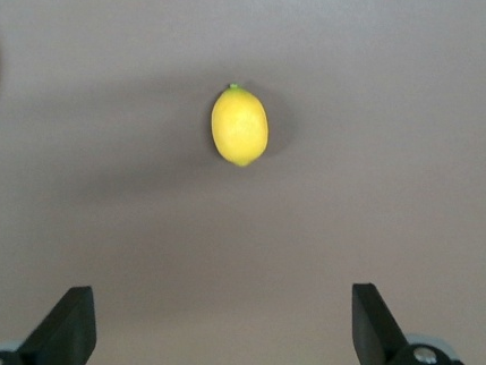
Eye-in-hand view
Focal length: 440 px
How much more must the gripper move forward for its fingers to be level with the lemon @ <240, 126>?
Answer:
12.4 inches
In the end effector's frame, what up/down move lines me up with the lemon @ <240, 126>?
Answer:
up 1.1 inches
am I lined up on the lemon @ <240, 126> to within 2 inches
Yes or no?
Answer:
yes
